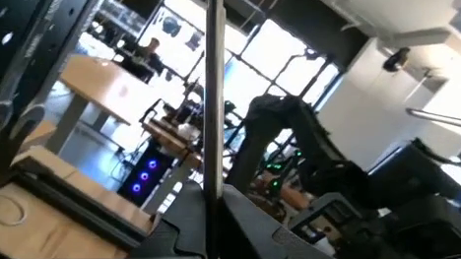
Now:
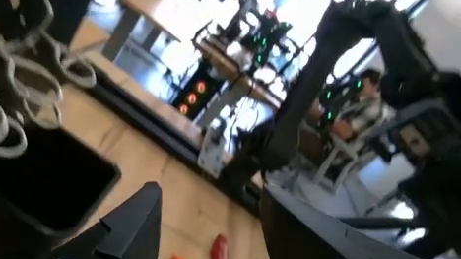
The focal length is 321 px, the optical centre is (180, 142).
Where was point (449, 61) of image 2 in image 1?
[368, 128]
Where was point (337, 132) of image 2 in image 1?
[289, 199]
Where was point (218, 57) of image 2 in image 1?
[166, 136]
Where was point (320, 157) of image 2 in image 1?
hidden
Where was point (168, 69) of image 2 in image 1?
[120, 147]
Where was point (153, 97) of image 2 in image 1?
[100, 188]
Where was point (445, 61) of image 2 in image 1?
[364, 129]
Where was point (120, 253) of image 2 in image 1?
on the gripper
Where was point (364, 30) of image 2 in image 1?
[282, 121]
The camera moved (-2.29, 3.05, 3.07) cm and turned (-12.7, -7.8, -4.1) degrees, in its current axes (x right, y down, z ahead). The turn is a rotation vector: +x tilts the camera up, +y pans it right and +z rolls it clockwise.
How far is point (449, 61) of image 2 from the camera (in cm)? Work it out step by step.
Match in image 1: (368, 128)
Lens distortion: small
Without the rotation = (368, 128) rotated by (12.7, 7.8, 4.1) degrees = (443, 67)
Disparity in x = 443 - 449 = -6 px, too small to triangulate
Depth by eye ≈ 331.6 cm
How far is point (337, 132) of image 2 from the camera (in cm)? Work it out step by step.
Match in image 1: (289, 199)
Lens distortion: small
Without the rotation = (289, 199) rotated by (12.7, 7.8, 4.1) degrees = (336, 138)
Disparity in y = 138 - 132 = 6 px, too small to triangulate
Depth by eye ≈ 218.9 cm
